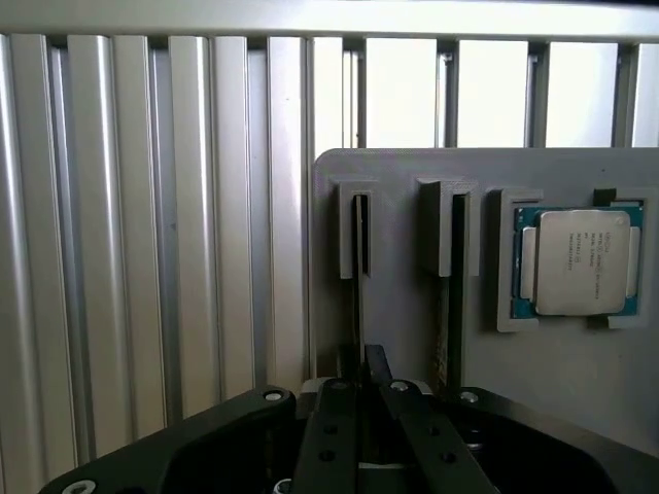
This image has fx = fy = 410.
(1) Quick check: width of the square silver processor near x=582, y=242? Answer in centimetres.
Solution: about 3.7 cm
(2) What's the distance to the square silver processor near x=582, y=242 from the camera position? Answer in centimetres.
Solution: about 15.7 cm
